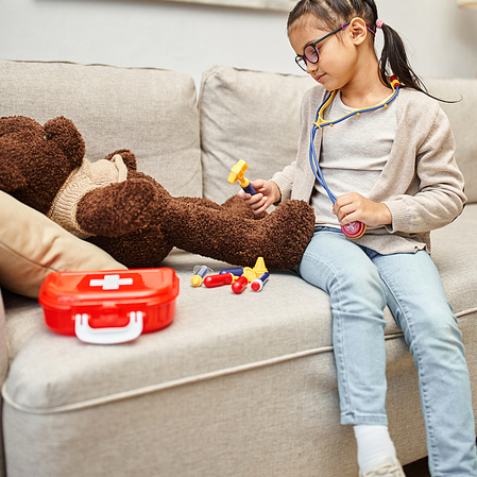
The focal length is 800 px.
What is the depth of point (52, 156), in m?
1.474
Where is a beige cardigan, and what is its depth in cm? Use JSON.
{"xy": [402, 177], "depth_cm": 162.4}
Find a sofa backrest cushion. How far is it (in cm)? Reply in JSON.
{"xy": [273, 126], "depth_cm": 206.3}
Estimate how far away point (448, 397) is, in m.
1.381
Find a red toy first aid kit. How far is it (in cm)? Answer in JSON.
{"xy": [109, 303], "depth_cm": 125.2}
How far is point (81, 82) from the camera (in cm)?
183.7
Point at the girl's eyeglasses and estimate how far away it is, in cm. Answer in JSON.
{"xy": [313, 50], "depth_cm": 163.5}
